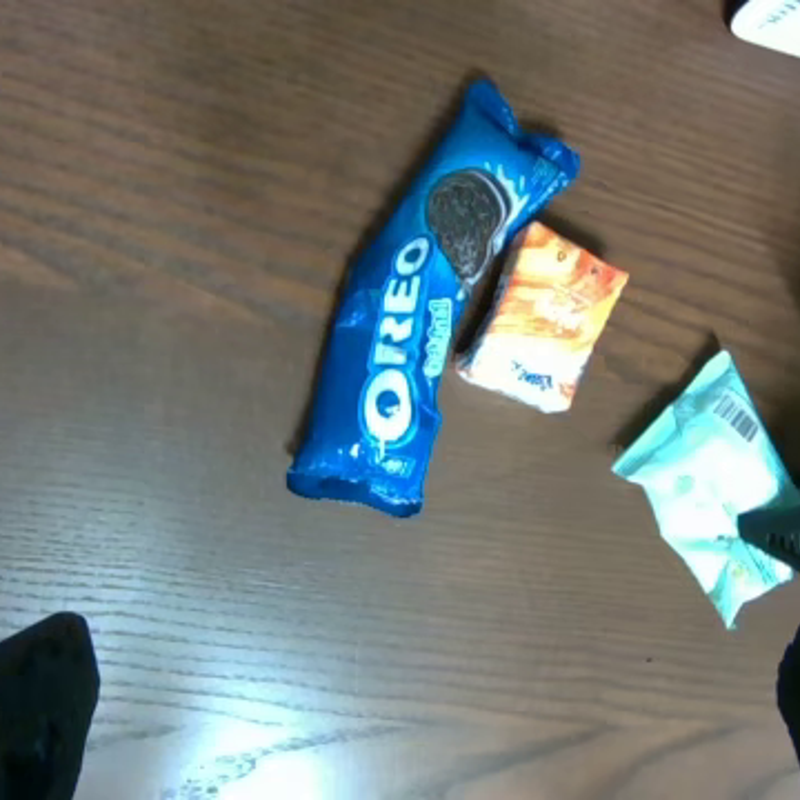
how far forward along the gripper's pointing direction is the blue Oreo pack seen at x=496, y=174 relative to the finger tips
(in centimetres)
24.6 cm
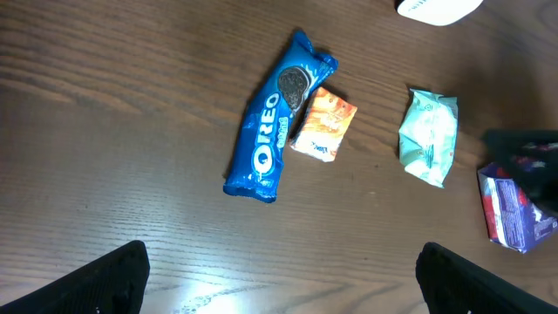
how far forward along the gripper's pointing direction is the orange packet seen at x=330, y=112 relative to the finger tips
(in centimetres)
23.4 cm
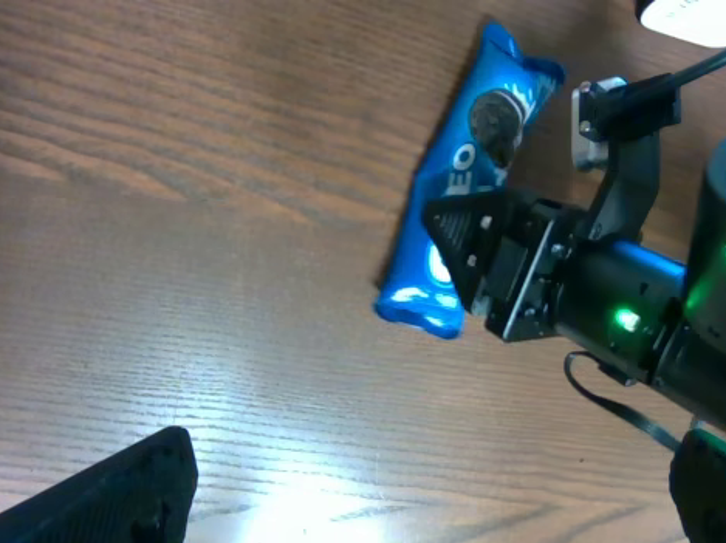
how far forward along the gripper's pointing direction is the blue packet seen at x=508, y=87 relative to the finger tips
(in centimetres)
25.8 cm
